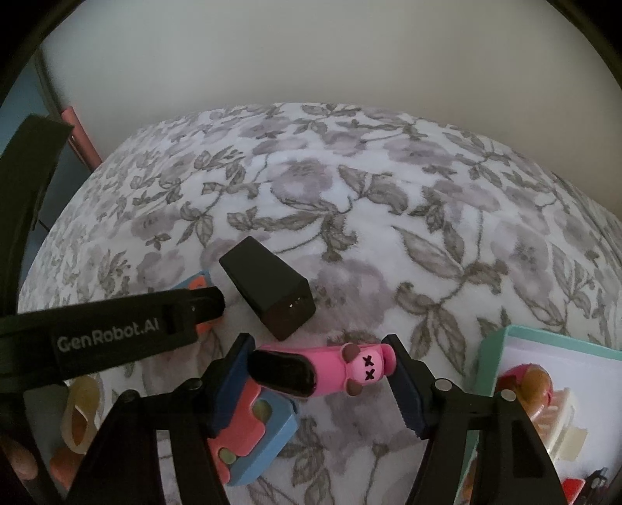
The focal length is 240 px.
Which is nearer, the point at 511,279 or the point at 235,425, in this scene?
the point at 235,425

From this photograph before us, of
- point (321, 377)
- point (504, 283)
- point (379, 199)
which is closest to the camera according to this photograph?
point (321, 377)

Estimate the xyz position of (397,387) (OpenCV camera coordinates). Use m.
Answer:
(0.033, 0.046, 0.086)

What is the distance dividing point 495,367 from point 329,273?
117 mm

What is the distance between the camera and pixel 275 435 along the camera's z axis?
91 mm

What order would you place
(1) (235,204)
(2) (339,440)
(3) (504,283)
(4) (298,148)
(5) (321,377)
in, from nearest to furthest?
1. (5) (321,377)
2. (2) (339,440)
3. (3) (504,283)
4. (1) (235,204)
5. (4) (298,148)

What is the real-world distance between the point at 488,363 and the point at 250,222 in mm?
196

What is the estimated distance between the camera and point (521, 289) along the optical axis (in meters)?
0.129

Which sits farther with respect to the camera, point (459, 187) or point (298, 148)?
point (298, 148)

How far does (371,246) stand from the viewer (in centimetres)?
16.3

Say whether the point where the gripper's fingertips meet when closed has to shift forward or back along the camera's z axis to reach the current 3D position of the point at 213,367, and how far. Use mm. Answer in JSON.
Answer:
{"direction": "back", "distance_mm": 45}

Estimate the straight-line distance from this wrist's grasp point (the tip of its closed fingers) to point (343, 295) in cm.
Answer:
3.5

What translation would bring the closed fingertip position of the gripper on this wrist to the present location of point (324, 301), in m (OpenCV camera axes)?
(0.004, -0.019, 0.020)

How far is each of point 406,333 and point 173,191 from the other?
28.6 cm

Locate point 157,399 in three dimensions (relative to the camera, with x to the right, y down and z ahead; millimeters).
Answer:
(-58, 46, 64)

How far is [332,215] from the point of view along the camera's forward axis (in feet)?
0.589

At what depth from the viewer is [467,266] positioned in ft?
0.476

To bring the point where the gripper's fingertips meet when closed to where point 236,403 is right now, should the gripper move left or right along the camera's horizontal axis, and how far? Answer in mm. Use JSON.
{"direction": "left", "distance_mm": 33}

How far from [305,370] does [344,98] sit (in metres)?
0.387

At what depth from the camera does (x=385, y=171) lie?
0.657 ft

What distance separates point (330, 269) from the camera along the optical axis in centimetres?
16.0

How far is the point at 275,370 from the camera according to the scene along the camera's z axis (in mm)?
85

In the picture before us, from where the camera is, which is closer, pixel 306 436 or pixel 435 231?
pixel 306 436

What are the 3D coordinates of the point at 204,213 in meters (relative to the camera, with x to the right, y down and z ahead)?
(-0.105, -0.057, 0.205)

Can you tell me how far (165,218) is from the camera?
0.209m

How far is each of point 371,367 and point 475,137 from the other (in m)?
0.317

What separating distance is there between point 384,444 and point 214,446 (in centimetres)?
8.9
